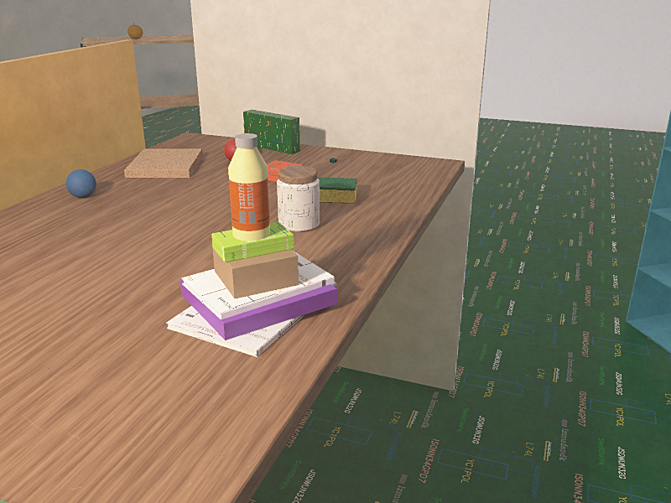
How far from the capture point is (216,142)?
1.87 metres

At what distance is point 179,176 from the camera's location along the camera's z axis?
1.57m

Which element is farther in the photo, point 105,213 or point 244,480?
point 105,213

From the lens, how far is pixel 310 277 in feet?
3.23

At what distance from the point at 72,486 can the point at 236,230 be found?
0.40 m

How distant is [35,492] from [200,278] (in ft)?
1.29

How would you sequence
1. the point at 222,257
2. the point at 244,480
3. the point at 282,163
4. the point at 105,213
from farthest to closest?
the point at 282,163, the point at 105,213, the point at 222,257, the point at 244,480

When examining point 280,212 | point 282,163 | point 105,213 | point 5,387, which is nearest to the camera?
point 5,387

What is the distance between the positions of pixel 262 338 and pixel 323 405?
1.22 metres

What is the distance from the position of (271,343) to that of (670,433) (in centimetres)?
155.7

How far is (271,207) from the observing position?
1389 mm

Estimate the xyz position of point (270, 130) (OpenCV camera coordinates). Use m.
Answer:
(-0.176, -0.329, 1.774)

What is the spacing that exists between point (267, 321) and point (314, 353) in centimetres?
8.8

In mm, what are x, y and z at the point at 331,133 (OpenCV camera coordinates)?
(-11, -347, 1926)

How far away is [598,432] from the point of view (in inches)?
76.57

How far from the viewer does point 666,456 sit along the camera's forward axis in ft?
6.07

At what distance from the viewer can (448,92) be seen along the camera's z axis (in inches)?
69.29

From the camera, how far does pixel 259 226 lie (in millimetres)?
922

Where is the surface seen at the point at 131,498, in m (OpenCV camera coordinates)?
(-0.202, 0.244, 0.645)

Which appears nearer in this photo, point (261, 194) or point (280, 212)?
point (261, 194)

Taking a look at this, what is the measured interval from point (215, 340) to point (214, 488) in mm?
273

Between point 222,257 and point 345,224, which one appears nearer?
point 222,257

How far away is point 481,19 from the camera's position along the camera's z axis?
1.66m
